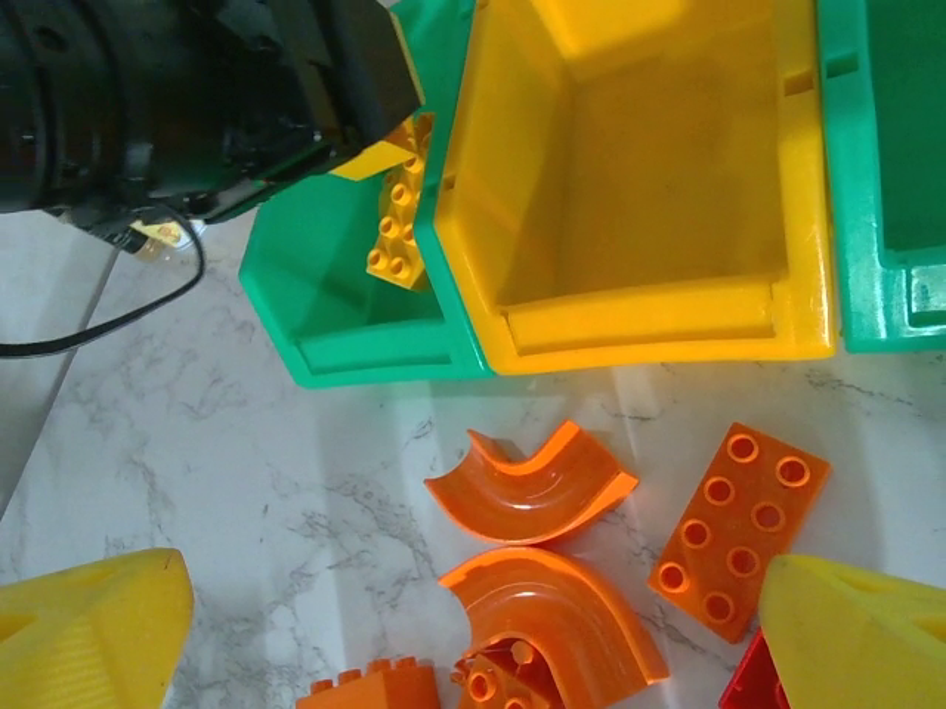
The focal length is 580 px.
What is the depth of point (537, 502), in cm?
22.4
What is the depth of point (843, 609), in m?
0.07
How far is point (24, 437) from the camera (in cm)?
56.8
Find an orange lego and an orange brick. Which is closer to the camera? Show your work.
Orange lego: pixel (760, 486), depth ~ 18.5 cm
Orange brick: pixel (405, 683), depth ~ 22.2 cm
Depths: 18.5 < 22.2
Closer to the camera: orange lego
